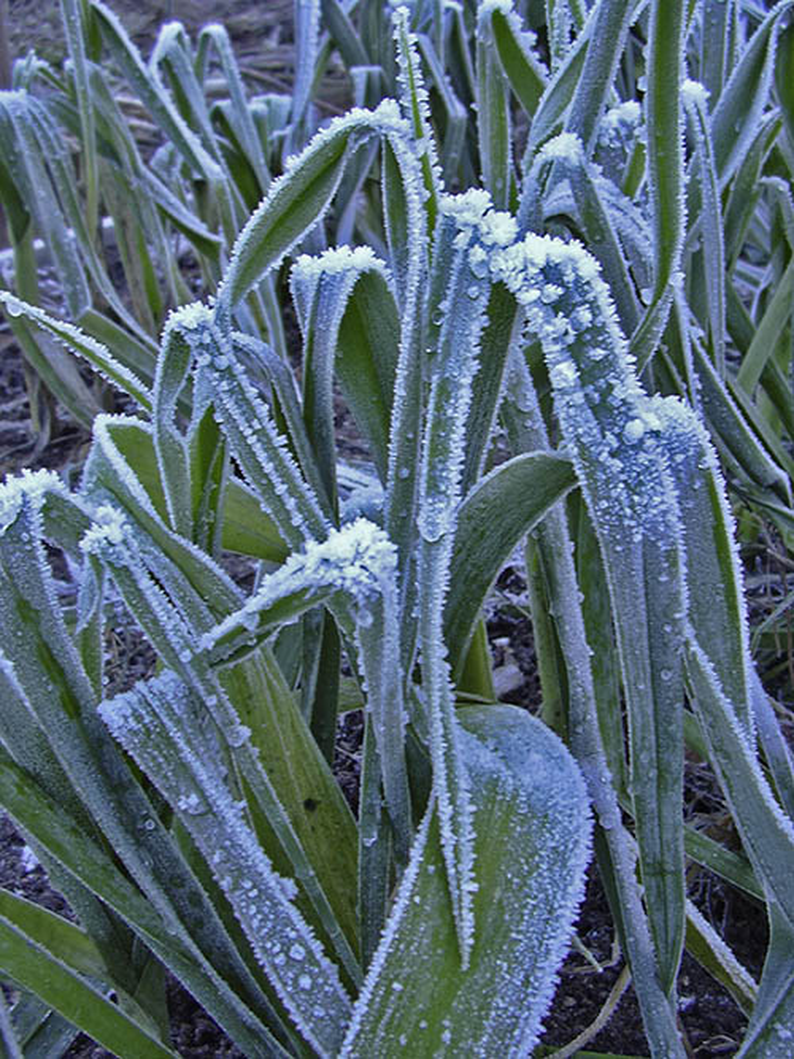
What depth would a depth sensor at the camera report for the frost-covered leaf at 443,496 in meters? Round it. 0.64 meters
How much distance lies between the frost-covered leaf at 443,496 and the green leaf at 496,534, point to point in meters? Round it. 0.05 meters
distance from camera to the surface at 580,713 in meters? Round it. 0.73 meters
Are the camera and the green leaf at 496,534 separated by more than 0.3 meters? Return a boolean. true
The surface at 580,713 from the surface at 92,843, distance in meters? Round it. 0.20 meters
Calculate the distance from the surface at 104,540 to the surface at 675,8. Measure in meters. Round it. 0.30 meters
